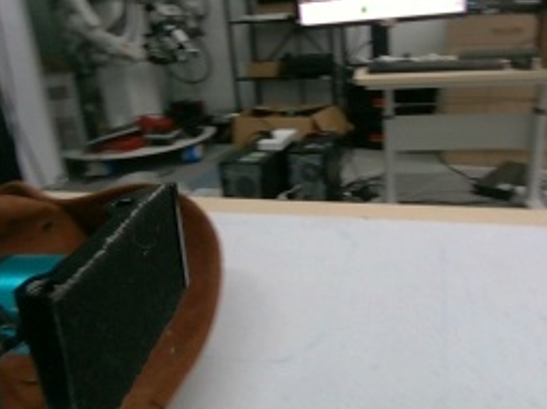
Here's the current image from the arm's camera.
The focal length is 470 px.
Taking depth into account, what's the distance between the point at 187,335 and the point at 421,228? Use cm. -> 24.0cm
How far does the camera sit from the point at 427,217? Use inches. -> 16.7in
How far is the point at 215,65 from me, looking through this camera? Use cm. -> 353.3cm
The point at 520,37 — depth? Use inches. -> 85.6in
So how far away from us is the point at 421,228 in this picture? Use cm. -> 40.3cm
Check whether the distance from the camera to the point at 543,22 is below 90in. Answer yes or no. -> yes
